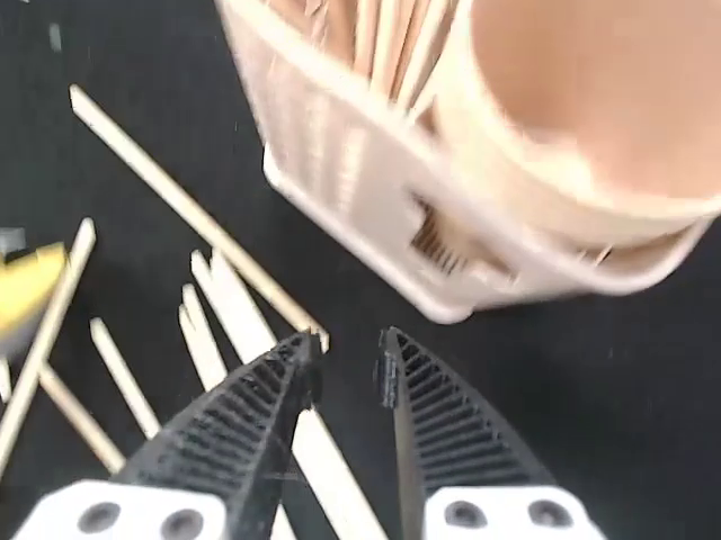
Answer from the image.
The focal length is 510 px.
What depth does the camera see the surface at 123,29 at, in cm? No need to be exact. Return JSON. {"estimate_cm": 27}
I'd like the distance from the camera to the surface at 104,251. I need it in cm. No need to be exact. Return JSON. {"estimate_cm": 26}
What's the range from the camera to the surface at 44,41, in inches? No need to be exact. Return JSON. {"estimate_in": 10}
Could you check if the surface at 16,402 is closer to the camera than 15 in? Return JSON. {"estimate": true}
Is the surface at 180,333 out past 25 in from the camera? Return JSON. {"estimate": false}
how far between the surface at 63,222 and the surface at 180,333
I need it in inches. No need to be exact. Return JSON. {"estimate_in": 3}
